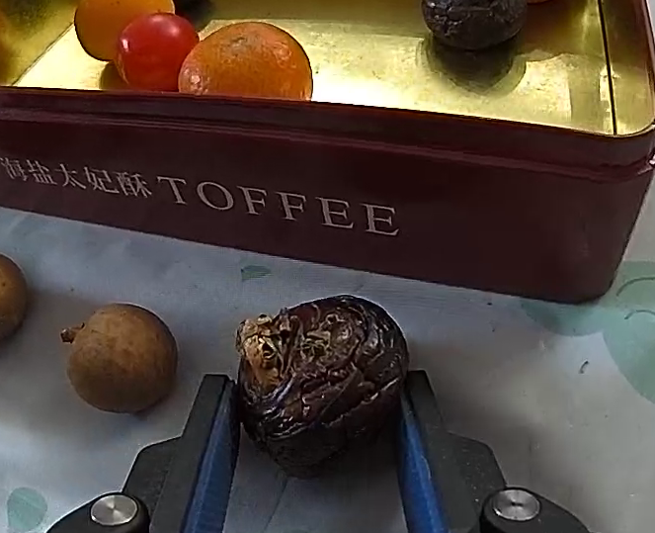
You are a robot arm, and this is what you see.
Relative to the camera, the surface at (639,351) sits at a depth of 13 centimetres.
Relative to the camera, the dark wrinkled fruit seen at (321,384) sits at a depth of 11 centimetres.
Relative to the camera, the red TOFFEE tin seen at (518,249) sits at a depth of 13 centimetres.
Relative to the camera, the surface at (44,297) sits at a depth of 16 centimetres.
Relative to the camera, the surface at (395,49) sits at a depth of 21 centimetres.
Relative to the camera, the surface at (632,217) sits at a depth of 12 centimetres.
